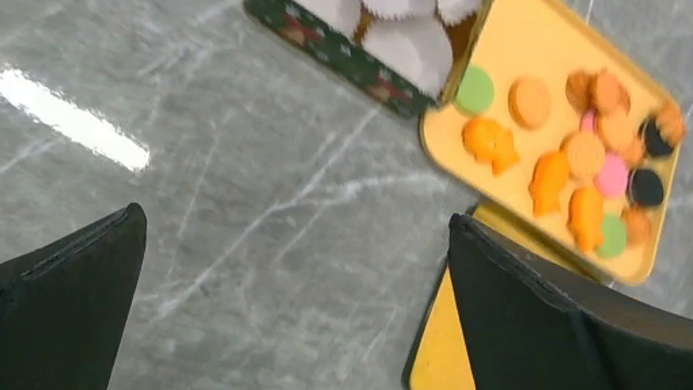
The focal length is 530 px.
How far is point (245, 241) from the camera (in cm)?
37.9
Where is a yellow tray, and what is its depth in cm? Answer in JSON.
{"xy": [533, 34], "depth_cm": 51.7}
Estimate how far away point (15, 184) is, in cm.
32.3
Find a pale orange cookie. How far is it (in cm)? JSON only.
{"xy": [527, 95], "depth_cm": 49.1}
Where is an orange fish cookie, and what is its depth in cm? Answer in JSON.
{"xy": [488, 142], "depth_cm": 46.1}
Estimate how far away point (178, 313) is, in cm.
35.5
